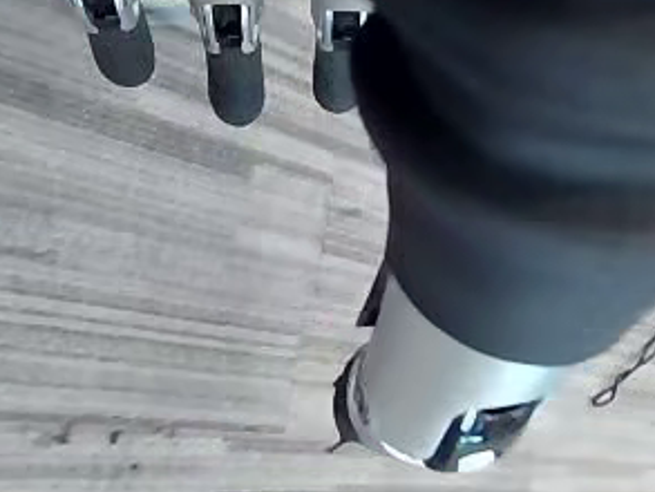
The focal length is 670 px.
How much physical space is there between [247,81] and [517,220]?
5.13 inches

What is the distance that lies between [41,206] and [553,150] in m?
0.585

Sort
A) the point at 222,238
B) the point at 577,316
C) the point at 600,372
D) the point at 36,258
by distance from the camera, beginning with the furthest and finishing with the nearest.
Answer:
the point at 600,372
the point at 222,238
the point at 36,258
the point at 577,316

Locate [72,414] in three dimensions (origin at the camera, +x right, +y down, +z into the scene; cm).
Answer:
(-23.1, 15.2, 62.2)

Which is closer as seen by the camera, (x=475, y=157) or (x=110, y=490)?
(x=475, y=157)

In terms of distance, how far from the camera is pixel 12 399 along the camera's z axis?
1.935 ft

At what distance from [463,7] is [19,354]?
605mm

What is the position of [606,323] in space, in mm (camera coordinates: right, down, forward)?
(61, 17, 150)

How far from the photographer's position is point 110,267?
632 millimetres

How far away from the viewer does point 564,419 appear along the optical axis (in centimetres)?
108.4

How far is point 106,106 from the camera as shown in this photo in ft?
2.031

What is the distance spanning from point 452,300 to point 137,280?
561mm

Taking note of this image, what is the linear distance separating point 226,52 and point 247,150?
21.06 inches

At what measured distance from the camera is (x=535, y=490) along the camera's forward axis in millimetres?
1048

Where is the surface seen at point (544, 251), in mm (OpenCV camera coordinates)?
(31, 1, 97)

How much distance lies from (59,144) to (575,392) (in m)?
0.868

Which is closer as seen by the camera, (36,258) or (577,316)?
(577,316)

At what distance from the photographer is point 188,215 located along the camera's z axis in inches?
26.60

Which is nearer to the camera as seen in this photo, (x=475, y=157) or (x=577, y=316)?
(x=475, y=157)

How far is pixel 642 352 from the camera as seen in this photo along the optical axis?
3.985 feet

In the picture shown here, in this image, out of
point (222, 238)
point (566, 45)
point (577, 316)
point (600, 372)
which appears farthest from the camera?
point (600, 372)

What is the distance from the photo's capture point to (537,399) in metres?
0.213

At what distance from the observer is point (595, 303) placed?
12.2 cm
